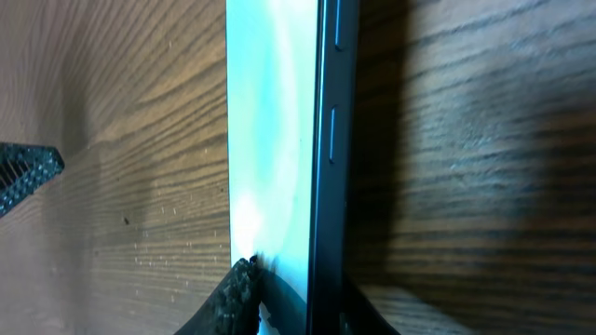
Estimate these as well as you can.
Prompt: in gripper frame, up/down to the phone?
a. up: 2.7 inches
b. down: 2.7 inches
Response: a. up: 2.7 inches

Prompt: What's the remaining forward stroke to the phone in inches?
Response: 0.2 inches

